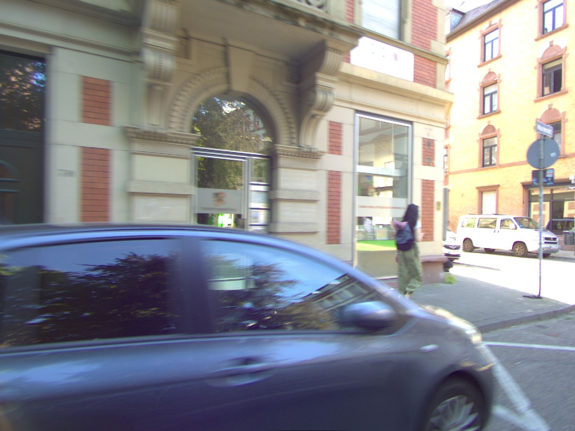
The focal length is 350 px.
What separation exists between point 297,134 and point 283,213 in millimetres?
1355

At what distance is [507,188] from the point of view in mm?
20516

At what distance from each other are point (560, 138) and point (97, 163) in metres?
21.4

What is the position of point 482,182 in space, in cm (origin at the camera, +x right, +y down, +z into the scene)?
(1269, -208, 2222)

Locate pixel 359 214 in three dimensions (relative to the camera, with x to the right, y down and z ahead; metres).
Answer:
(1.47, -0.03, 7.10)

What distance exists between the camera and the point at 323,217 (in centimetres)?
667

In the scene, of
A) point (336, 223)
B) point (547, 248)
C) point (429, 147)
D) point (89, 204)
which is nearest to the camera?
point (89, 204)

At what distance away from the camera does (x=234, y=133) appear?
349 inches

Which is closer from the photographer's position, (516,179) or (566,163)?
(566,163)

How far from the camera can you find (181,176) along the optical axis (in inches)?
215

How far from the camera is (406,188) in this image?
303 inches

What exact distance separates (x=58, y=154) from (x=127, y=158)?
0.79 meters

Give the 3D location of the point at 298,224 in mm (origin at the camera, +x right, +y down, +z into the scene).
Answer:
(213, 148, 6326)

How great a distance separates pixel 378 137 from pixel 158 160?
18.9 ft

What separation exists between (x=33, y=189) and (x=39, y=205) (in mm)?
217

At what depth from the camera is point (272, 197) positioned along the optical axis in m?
6.12

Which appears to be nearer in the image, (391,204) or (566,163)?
(391,204)

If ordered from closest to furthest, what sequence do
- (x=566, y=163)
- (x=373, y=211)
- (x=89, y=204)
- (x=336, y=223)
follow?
1. (x=89, y=204)
2. (x=336, y=223)
3. (x=373, y=211)
4. (x=566, y=163)

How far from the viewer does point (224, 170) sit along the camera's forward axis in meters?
10.7

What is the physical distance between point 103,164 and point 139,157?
0.45 m

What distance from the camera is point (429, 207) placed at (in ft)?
26.2

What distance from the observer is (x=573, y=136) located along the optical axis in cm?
1697

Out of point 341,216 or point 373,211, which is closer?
point 341,216
